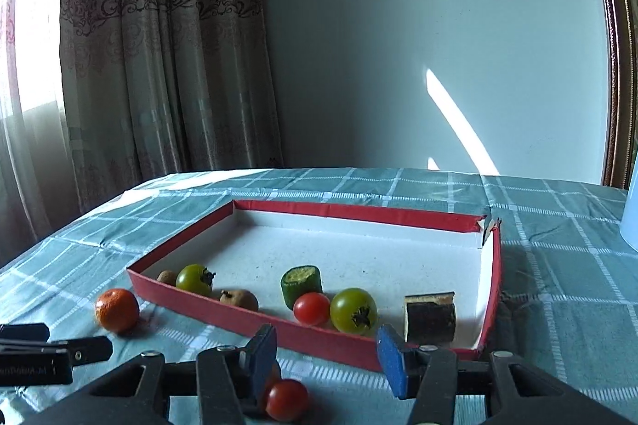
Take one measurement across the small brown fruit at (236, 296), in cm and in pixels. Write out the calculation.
Actual size ≈ 3.0 cm
Edges: (221, 292), (258, 302)
Size in pixels = sqrt((258 - 221)^2 + (302 - 292)^2) = 38 px
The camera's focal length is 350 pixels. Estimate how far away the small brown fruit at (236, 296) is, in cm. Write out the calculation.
Depth = focal length * actual size / size in pixels = 350 * 3.0 / 38 = 27.6 cm
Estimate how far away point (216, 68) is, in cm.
110.6
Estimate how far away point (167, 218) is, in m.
0.500
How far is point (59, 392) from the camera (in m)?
0.195
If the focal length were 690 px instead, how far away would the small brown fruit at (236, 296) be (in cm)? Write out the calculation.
Depth = focal length * actual size / size in pixels = 690 * 3.0 / 38 = 54.5 cm
